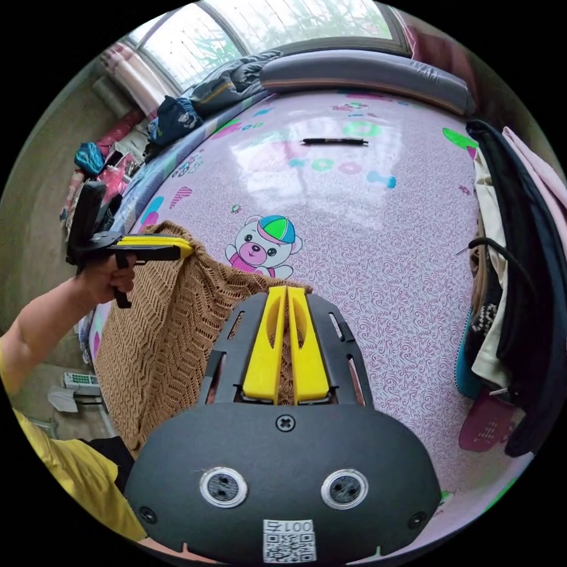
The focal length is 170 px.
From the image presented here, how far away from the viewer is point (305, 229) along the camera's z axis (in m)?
0.221

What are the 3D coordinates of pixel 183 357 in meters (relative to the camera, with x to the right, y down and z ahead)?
(-0.141, 0.102, 0.202)

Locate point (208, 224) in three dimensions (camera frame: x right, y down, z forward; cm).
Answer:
(-14.0, -11.1, 29.2)

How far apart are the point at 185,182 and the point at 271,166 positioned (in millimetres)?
298

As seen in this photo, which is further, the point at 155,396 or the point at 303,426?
the point at 155,396

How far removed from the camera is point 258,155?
0.324 m

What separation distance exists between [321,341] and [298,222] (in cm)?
18.9

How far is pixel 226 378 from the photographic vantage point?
6.0 cm

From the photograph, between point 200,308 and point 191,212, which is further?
point 191,212

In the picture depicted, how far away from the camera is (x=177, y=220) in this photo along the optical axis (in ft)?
1.116

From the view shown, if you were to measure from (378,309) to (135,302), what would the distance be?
1.504 feet

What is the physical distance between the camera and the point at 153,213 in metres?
0.423

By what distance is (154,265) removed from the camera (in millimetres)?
310

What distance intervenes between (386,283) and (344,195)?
0.139m

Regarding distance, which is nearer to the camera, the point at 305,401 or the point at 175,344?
the point at 305,401

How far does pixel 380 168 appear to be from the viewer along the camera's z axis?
21.5 centimetres

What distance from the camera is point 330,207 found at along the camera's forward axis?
22.0 centimetres

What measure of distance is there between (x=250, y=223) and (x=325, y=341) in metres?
0.228

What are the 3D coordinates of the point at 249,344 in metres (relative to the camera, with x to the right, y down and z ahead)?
(-0.016, 0.028, 0.075)

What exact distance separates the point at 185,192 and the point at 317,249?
0.406 metres

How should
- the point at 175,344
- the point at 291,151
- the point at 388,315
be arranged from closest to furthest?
the point at 388,315 → the point at 175,344 → the point at 291,151

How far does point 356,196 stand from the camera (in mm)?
213

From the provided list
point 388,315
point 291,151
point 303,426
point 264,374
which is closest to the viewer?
point 303,426
